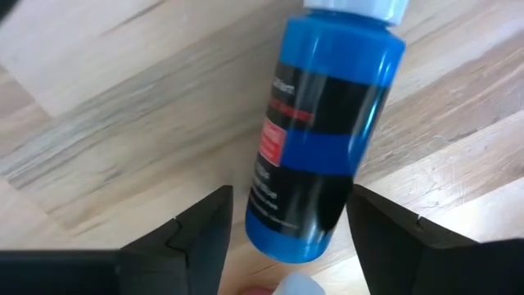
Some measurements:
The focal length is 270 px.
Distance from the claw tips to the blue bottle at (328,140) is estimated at 0.040 m.
